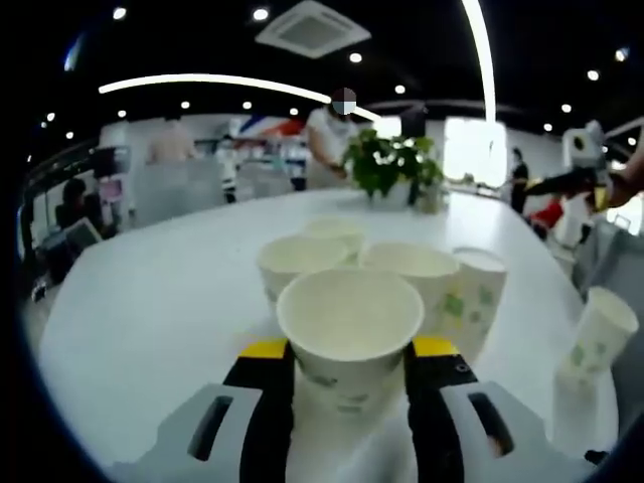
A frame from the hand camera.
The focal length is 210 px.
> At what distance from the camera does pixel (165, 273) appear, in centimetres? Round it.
28 centimetres
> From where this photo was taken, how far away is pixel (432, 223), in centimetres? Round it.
61 centimetres
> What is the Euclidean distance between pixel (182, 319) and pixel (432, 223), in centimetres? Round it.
64 centimetres
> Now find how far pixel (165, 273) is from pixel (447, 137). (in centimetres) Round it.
584 centimetres
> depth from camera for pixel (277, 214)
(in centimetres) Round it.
68 centimetres
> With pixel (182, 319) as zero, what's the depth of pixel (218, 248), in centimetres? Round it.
21 centimetres
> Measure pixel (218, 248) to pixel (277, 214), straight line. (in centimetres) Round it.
31 centimetres
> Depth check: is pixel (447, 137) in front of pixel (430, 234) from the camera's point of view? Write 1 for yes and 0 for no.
0
